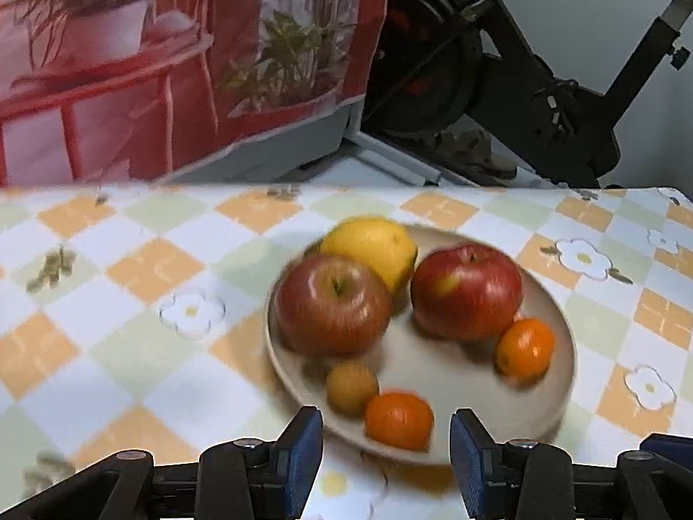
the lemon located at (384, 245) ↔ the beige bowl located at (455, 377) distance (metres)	0.092
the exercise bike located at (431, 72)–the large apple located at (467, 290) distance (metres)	1.124
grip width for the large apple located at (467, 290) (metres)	0.069
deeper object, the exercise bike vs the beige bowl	exercise bike
